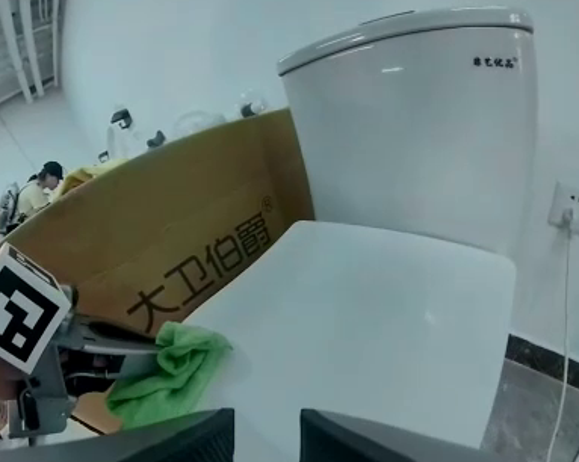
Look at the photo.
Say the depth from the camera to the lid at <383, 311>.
0.233 m.
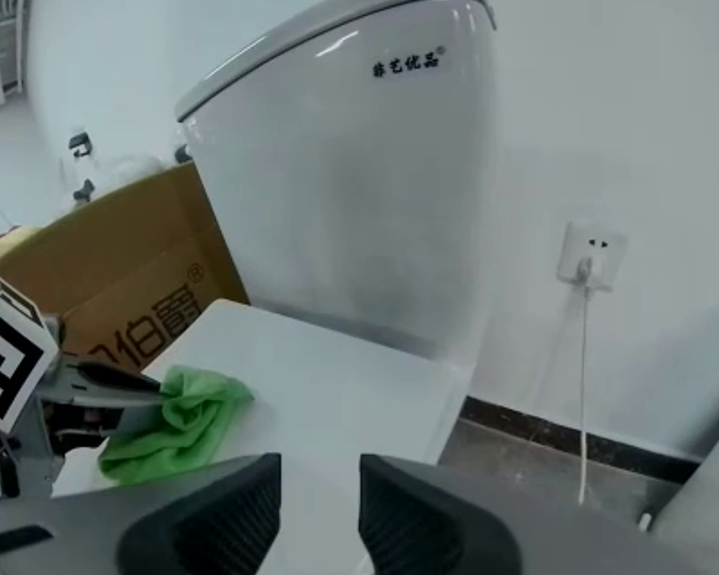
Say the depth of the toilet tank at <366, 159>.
0.213 m.
